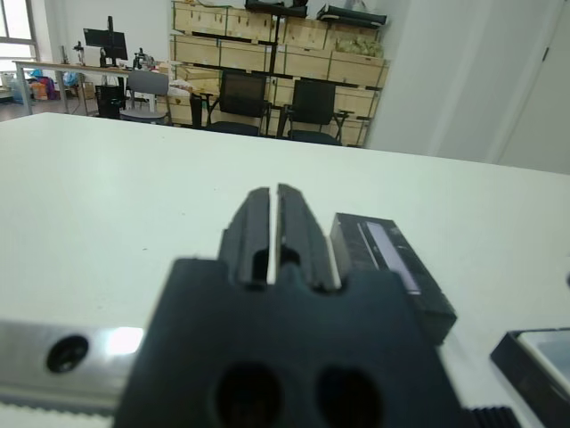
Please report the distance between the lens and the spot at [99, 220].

That's 23.2 centimetres.

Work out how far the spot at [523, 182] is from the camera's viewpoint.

I'd say 55.0 centimetres.

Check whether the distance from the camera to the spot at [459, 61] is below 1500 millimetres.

No

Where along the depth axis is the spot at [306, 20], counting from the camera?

The spot at [306, 20] sits about 244.2 centimetres away.

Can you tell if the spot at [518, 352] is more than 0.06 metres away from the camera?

Yes

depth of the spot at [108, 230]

The depth is 22.0 centimetres.

